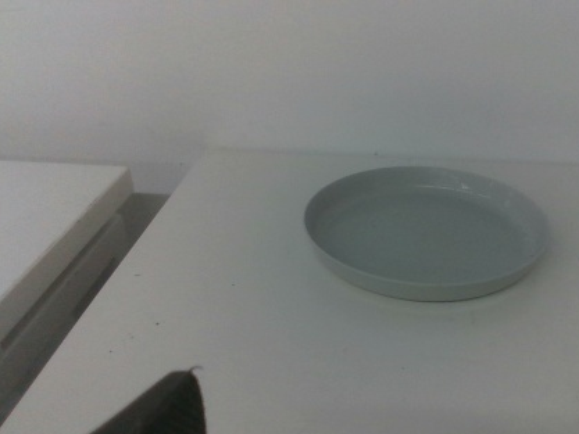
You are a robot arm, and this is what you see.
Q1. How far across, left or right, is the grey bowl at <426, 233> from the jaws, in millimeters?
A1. Right by 36 mm

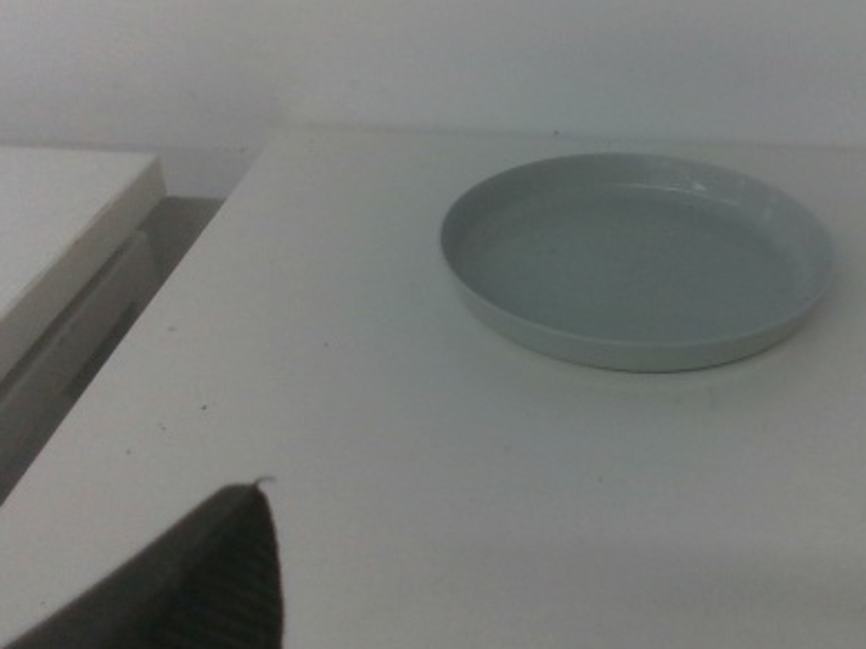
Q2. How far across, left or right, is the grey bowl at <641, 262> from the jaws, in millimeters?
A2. Right by 38 mm

